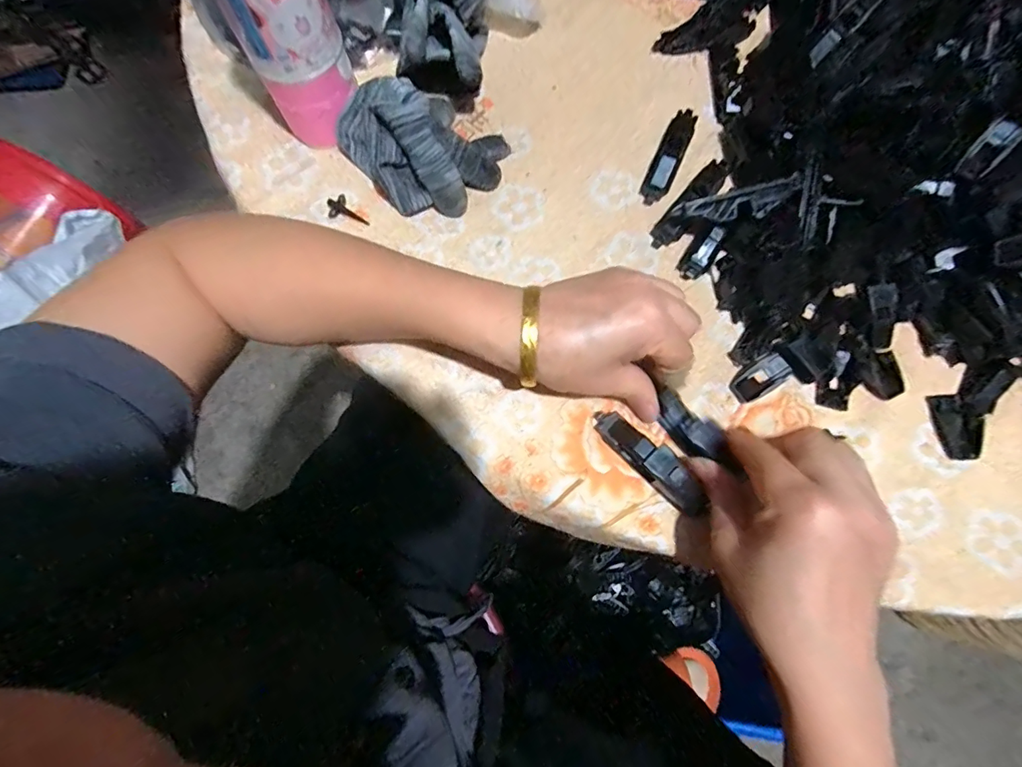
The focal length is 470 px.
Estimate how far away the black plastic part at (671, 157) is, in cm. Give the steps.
Edges: (689, 109), (646, 204)
Physical size ≈ 7.6 cm
Size in the image = sqrt((689 - 646)^2 + (204 - 109)^2) = 104 px
Distance from the camera = focal length * physical size / size in the image = 470 * 7.6 / 104 = 34.3 cm
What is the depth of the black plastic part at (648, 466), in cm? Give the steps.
Edges: (600, 412), (706, 512)
Physical size ≈ 8.7 cm
Size in the image = sqrt((706 - 600)^2 + (512 - 412)^2) = 146 px
Distance from the camera = focal length * physical size / size in the image = 470 * 8.7 / 146 = 28.0 cm
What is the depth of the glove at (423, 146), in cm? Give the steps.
Edges: (355, 92), (493, 190)
Physical size ≈ 11.7 cm
Size in the image = sqrt((493 - 355)^2 + (190 - 92)^2) = 169 px
Distance from the camera = focal length * physical size / size in the image = 470 * 11.7 / 169 = 32.5 cm
